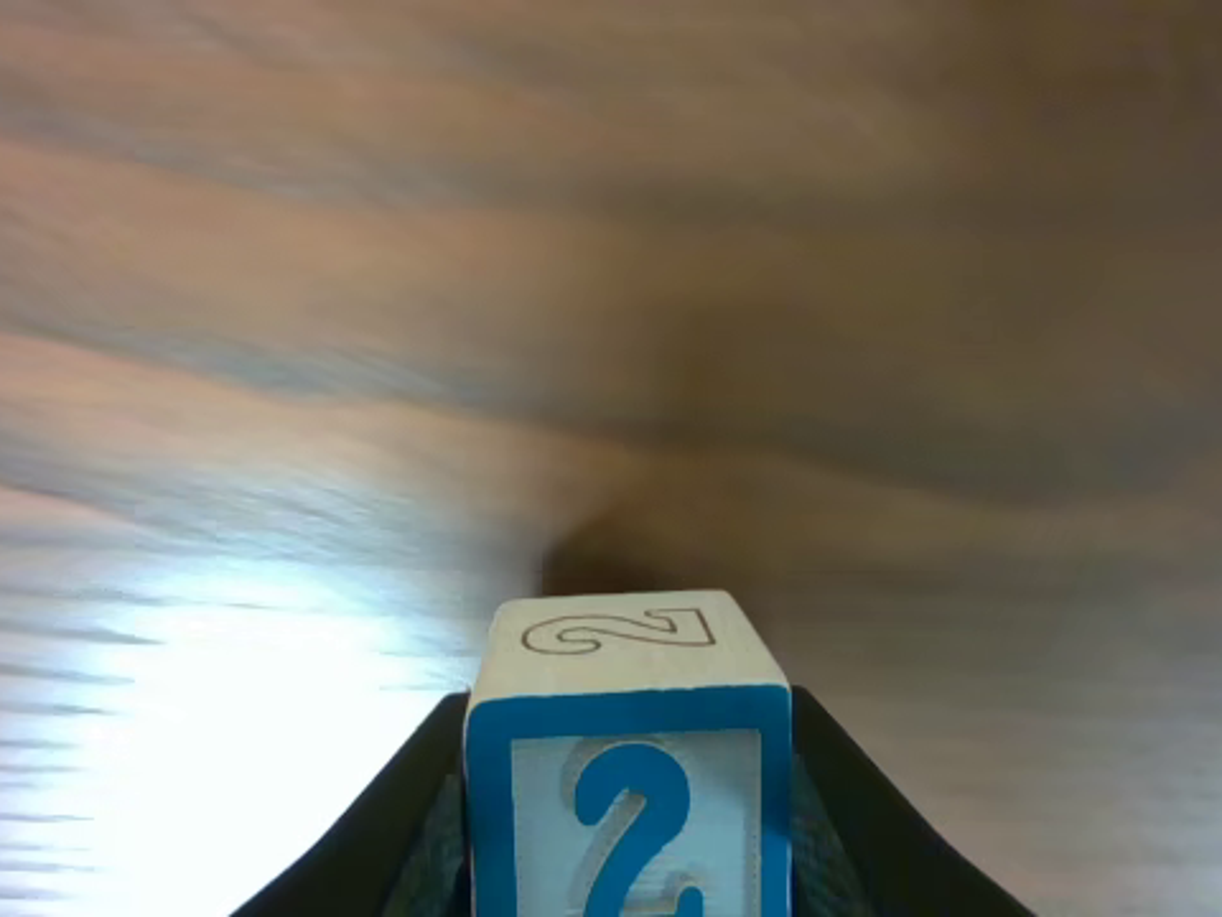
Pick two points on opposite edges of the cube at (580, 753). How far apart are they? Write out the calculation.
Actual size ~ 3.1 cm
Opposite edges: (464, 753), (790, 753)
Apparent size = 790 - 464 = 326 px
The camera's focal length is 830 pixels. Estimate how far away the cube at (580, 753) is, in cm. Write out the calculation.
Distance = focal length * actual size / apparent size = 830 * 3.1 / 326 = 7.9 cm
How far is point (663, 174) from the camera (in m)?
0.107
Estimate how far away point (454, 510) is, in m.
0.111
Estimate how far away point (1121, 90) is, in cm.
10.6
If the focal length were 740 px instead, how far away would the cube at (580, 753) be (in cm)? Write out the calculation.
Distance = focal length * actual size / apparent size = 740 * 3.1 / 326 = 7.0 cm
